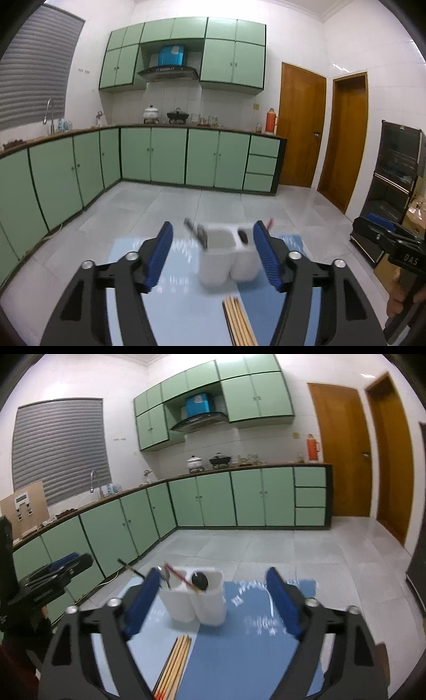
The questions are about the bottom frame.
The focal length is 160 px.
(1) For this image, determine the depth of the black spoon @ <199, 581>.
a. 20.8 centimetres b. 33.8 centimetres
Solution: b
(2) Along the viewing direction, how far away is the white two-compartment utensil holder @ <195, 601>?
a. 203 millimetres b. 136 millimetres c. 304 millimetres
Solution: c
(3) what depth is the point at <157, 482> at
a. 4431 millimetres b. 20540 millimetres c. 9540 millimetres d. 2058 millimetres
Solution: d
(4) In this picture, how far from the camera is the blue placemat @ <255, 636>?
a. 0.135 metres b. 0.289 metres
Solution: b
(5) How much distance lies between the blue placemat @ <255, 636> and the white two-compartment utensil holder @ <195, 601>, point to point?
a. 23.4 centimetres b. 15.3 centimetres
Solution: b
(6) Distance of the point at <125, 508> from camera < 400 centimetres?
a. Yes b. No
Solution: a
